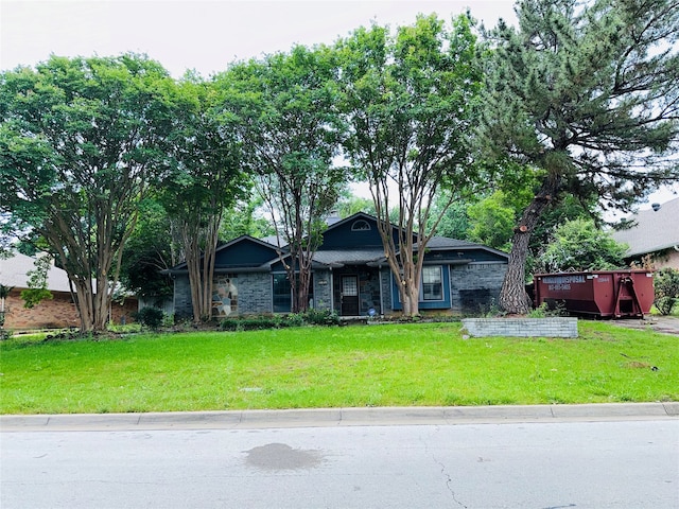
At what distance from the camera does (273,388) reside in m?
7.88

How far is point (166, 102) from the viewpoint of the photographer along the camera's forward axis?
15023 mm

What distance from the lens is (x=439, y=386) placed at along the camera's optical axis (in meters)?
7.61

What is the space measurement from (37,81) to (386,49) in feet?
35.7

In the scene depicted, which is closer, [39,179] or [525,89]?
[525,89]

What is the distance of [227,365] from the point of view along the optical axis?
9.92 metres

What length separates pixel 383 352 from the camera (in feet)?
35.8

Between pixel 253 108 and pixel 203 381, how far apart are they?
10.8m

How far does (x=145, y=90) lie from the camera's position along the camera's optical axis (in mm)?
14742

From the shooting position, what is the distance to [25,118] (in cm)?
1445

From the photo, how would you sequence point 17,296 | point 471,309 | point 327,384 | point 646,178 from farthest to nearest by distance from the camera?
1. point 17,296
2. point 471,309
3. point 646,178
4. point 327,384

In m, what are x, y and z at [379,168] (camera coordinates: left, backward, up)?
(-1.52, -18.88, 3.30)

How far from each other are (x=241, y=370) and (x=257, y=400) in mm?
2216

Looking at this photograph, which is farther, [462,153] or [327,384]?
[462,153]

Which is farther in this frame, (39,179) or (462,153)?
(462,153)

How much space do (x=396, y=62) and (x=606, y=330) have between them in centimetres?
1079

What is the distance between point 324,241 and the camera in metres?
24.8

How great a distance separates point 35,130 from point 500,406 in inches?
578

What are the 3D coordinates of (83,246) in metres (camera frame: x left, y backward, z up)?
(8.95, -17.27, 0.28)

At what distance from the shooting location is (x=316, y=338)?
45.4ft

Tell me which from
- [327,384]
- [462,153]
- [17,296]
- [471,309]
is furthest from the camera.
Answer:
[17,296]

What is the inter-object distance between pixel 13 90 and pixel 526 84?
557 inches

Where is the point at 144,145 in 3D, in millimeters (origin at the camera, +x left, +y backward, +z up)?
(6446, -16359, 3601)
